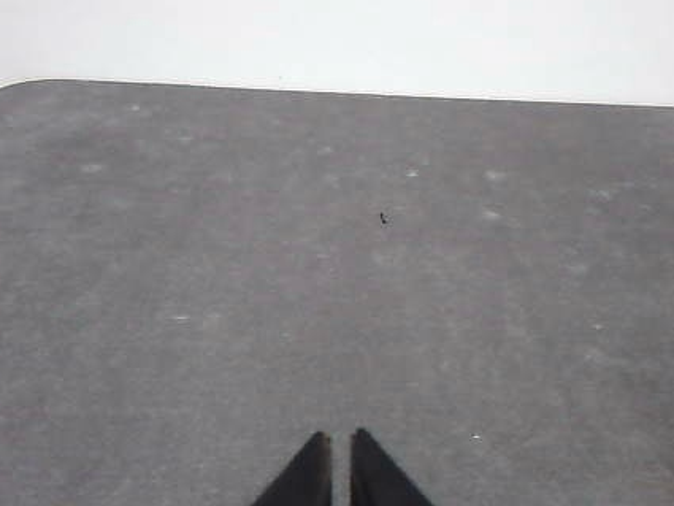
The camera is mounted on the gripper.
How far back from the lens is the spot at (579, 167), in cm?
59 centimeters
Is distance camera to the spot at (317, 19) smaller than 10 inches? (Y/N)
N
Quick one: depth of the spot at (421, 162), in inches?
23 inches
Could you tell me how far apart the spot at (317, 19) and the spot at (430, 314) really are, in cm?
40 centimeters
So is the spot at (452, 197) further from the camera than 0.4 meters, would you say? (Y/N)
Y
